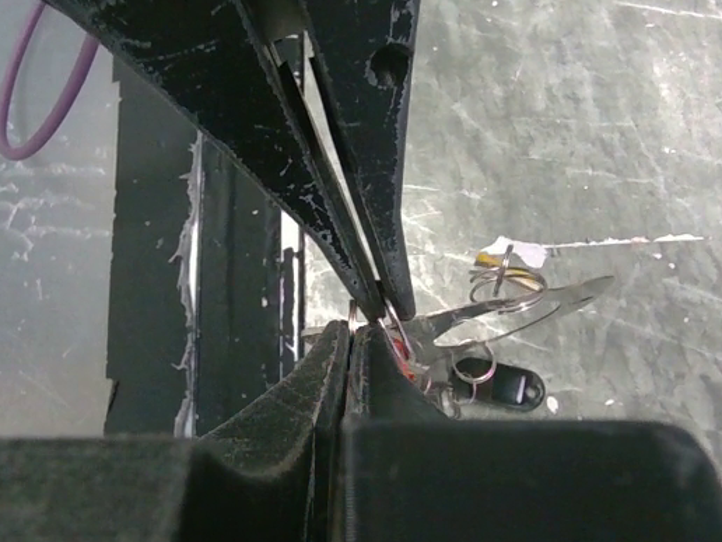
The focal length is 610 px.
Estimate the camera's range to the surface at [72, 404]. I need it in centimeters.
The surface at [72, 404] is at a depth of 36.2 cm.
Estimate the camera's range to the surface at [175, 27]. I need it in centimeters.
The surface at [175, 27] is at a depth of 8.3 cm.
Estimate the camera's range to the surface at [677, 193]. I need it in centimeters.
The surface at [677, 193] is at a depth of 32.0 cm.
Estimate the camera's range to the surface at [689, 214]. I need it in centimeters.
The surface at [689, 214] is at a depth of 31.7 cm.
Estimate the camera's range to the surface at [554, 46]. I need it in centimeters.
The surface at [554, 46] is at a depth of 34.6 cm.
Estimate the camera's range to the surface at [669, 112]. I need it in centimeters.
The surface at [669, 112] is at a depth of 32.7 cm.
